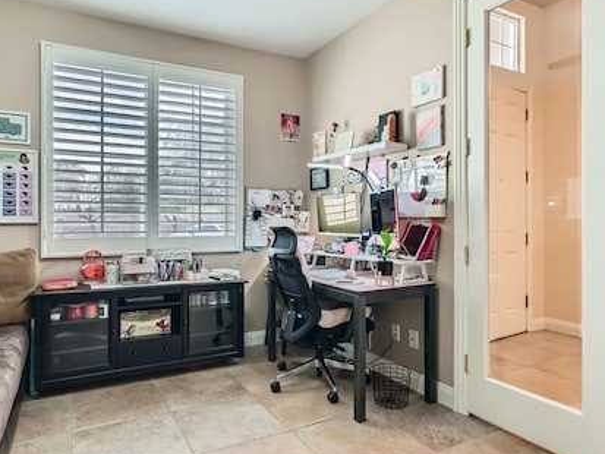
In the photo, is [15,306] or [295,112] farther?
[295,112]

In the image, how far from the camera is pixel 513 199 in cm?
264

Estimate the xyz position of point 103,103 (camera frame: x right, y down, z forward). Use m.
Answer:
(-1.59, -0.99, 3.17)

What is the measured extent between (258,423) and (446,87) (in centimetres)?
236

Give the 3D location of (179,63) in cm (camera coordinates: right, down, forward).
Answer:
(-107, -142, 349)

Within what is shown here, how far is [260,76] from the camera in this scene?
389cm

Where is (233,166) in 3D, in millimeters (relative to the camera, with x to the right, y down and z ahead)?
(-646, -565, 3761)

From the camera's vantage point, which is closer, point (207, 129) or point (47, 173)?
point (47, 173)

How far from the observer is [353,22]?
3.44 metres

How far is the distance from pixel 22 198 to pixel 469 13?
3.25 m

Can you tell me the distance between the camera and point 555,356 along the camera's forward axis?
2.26m

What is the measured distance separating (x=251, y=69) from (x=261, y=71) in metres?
0.11

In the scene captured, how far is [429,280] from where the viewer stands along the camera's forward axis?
2.80 m

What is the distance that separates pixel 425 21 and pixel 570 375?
7.51ft

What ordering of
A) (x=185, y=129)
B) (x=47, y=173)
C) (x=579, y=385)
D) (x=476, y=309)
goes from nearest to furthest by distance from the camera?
(x=579, y=385), (x=476, y=309), (x=47, y=173), (x=185, y=129)

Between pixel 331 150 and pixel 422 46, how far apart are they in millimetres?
1170

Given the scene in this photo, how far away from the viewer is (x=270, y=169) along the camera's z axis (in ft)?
13.0

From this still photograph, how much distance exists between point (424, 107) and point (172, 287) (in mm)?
2235

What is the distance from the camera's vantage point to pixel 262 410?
2538mm

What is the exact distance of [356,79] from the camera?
348cm

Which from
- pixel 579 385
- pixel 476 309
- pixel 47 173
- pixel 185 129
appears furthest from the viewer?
pixel 185 129

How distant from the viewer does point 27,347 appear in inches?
98.9
